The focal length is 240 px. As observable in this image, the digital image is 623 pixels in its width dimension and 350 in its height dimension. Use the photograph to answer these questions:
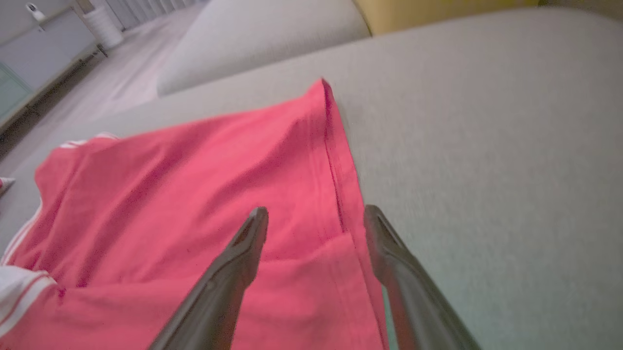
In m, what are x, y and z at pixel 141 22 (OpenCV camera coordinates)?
(-2.279, -2.308, 3.076)

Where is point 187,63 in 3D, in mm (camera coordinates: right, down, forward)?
(-306, -321, 578)

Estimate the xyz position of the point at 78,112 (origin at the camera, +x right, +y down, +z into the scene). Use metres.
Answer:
(-1.660, -0.586, 1.630)

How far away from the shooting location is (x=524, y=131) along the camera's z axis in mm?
190

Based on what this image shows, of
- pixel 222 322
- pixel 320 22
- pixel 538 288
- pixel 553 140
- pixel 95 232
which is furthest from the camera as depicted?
pixel 320 22

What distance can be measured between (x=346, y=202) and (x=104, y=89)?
7.847 ft

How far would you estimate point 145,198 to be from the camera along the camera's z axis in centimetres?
23.8

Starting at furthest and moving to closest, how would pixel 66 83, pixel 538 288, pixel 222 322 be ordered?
pixel 66 83 > pixel 538 288 > pixel 222 322

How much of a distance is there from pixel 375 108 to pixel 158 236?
0.238 m

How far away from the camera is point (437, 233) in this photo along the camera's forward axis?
16.3cm

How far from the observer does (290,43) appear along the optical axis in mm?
528

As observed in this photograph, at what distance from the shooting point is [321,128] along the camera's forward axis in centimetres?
21.8

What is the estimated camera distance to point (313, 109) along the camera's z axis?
0.216 metres

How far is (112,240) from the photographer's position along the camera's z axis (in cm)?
22.2

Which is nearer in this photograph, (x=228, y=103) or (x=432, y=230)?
(x=432, y=230)

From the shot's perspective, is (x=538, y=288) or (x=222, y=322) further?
(x=538, y=288)

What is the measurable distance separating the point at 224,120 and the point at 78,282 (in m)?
0.206

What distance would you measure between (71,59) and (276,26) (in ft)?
8.835

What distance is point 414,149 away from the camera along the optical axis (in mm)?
203

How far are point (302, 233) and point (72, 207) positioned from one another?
251 millimetres

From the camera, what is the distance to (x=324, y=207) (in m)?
0.178

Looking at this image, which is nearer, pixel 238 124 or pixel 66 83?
pixel 238 124

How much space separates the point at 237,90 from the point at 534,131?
34.6 cm
